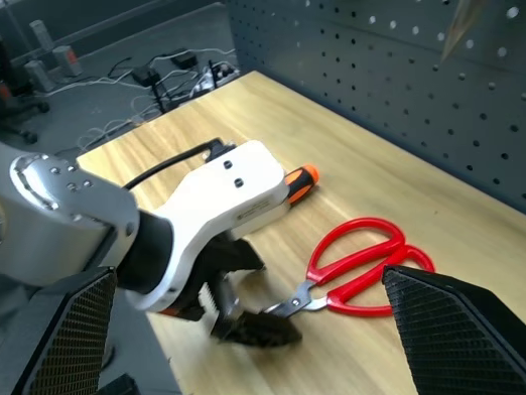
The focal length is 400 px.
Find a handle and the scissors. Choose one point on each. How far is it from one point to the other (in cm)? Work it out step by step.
Handle: pixel (320, 276), depth ≈ 30.8 cm
Scissors: pixel (394, 249), depth ≈ 30.7 cm
Difference in the image plane ≈ 6.1 cm
Depth difference = 30.8 − 30.7 = 0.1 cm
Straight-line distance = √(difference in the image plane² + depth difference²) = √(6.1² + 0.1²) = 6.1 cm
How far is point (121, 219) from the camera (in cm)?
20.0
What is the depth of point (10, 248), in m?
0.175
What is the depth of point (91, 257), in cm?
20.1
